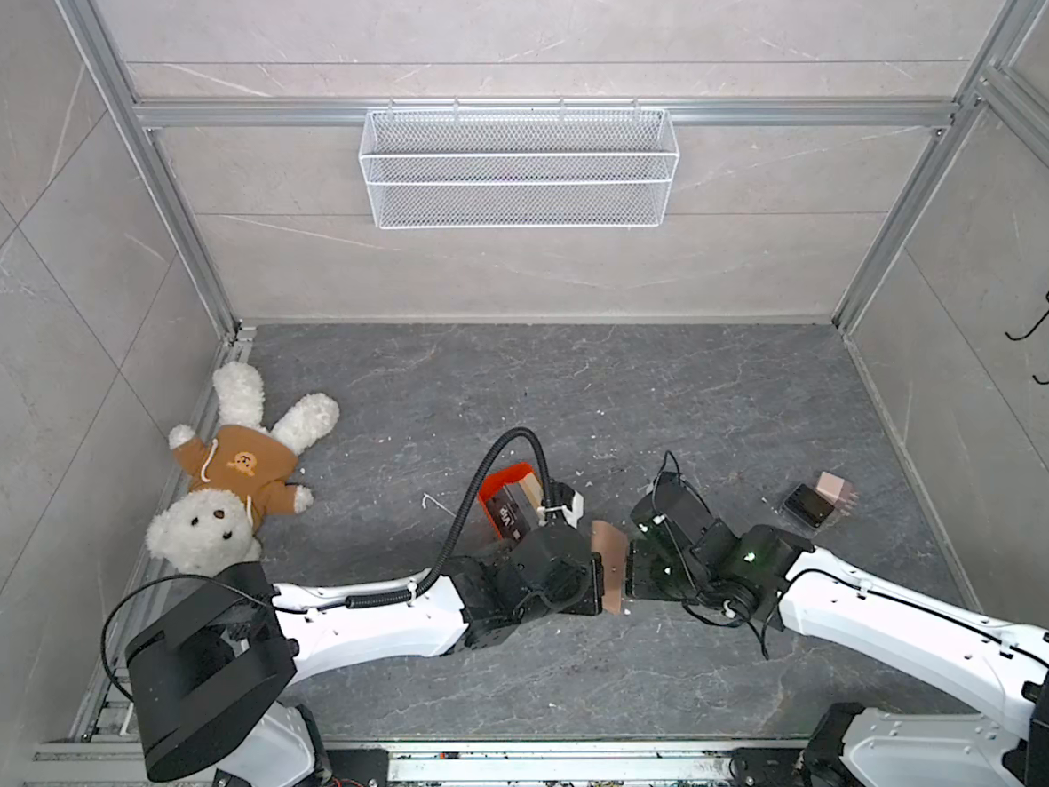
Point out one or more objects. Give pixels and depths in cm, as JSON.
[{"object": "white wire mesh basket", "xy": [598, 187], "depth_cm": 100.4}, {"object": "small black pink box", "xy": [814, 506], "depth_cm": 96.0}]
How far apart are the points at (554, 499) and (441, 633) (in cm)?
22.7
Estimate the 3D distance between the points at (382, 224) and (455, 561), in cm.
55.1
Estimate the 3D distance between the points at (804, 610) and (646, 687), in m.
0.35
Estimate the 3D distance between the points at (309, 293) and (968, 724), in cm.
111.2
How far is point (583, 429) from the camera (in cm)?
108.1
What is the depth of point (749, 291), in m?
1.22
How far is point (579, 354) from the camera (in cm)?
118.7
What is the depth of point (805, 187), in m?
1.06
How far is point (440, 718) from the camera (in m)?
0.80
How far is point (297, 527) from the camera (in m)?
0.96
